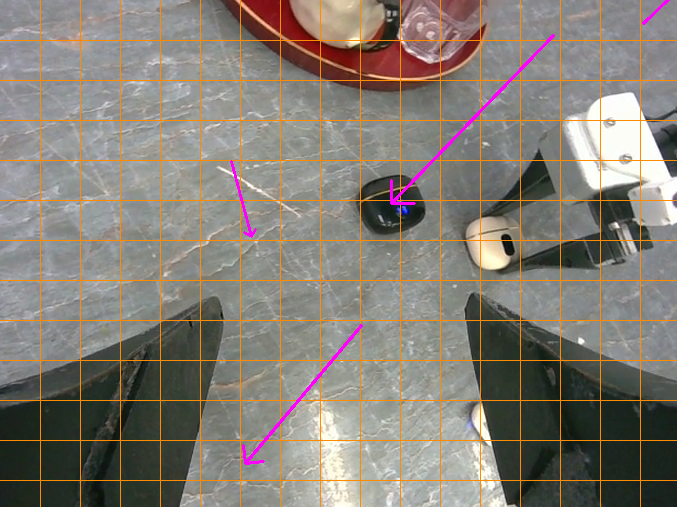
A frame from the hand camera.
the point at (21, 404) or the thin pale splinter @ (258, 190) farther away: The thin pale splinter @ (258, 190)
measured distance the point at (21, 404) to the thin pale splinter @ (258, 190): 26.4 cm
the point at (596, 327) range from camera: 39.0 cm
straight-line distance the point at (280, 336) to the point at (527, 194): 21.1 cm
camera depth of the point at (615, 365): 9.0 cm
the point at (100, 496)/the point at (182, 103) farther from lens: The point at (182, 103)
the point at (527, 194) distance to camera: 32.2 cm
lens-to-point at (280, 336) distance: 29.0 cm
